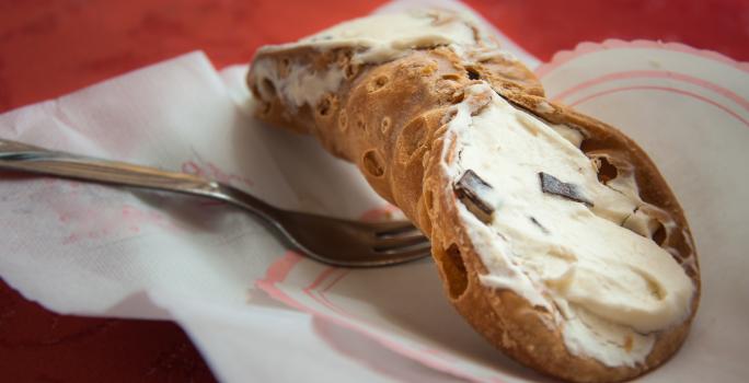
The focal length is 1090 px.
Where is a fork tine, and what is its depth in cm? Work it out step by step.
Pixel: (408, 252)
Edge pixels: (377, 252), (430, 250)
Size in the image = √((430 - 377)² + (252 - 250)²) = 53 px
Real size ≈ 1.2 cm
Depth = focal length × real size / size in the image = 1090 × 1.2 / 53 = 24.7 cm
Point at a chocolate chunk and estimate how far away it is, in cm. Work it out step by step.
Pixel: (562, 188)
Edge pixels: (539, 175), (592, 204)
Size in the image = √((592 - 539)² + (204 - 175)²) = 60 px
Real size ≈ 1.1 cm
Depth = focal length × real size / size in the image = 1090 × 1.1 / 60 = 20.0 cm
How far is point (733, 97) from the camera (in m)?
0.228
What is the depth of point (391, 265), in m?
0.249
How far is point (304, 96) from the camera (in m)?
0.261
